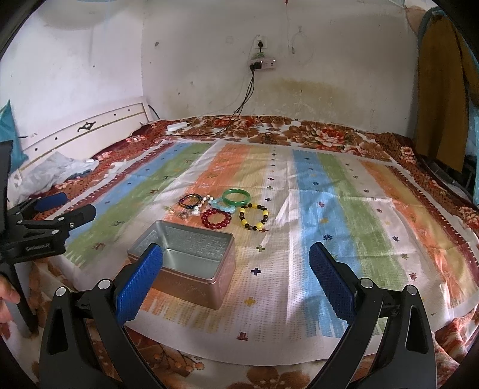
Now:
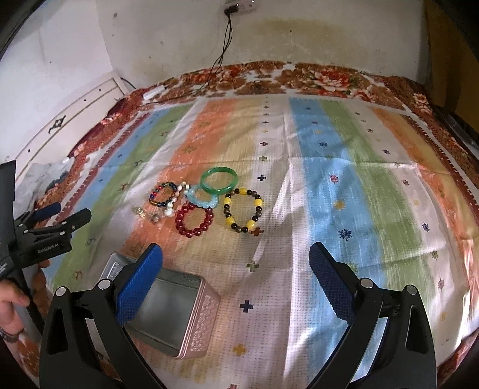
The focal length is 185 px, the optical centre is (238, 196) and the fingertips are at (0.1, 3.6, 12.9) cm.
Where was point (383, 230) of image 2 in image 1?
[358, 237]
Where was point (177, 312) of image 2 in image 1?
[200, 276]
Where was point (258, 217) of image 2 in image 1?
[265, 221]
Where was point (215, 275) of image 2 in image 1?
[232, 253]
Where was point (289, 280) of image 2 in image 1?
[286, 257]
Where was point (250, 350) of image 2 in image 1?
[258, 302]
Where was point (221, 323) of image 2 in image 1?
[235, 283]
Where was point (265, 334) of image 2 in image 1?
[270, 290]
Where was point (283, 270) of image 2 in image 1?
[283, 251]
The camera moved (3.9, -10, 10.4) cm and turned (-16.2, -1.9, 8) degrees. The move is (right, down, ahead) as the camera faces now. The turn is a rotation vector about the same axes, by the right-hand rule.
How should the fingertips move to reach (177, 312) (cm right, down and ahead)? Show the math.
In image 1: (200, 276)
Lens distortion: too large to triangulate
Depth by eye ≈ 18.5 cm
Right of the camera ≈ -7.6 cm
Down from the camera ≈ 14.4 cm
From the fingertips = (right, down, depth) − fingertips = (-7.6, 14.4, 18.5) − (0.1, 3.6, 12.9) = (-7.7, 10.8, 5.6) cm
Between the fingers? no
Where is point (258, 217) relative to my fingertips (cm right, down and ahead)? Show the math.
In image 1: (265, 221)
Lens distortion: small
With the camera's turn undone = (265, 221) rotated by (16.2, 1.9, -8) degrees = (271, 164)
Disparity in y = 164 − 217 = -53 px
Pixels from centre = 164 − 196 = -32 px
Depth = (focal length × move down − pixels from centre × move ahead) / disparity = (185 × (-10) − (-32) × 10.4) / (-53) = (-1850 − (-332.8)) / (-53) = -1517.2 / (-53) = 28.6 cm
Right of the camera = (x − centre x) × depth / focal length = (258 − 238) × 28.6 / 185 = 3.1 cm
Down from the camera = (y − centre y) × depth / focal length = (217 − 196) × 28.6 / 185 = 3.2 cm
From the fingertips = (right, down, depth) − fingertips = (3.1, 3.2, 28.6) − (0.1, 3.6, 12.9) = (3.0, -0.4, 15.7) cm
Between the fingers? no
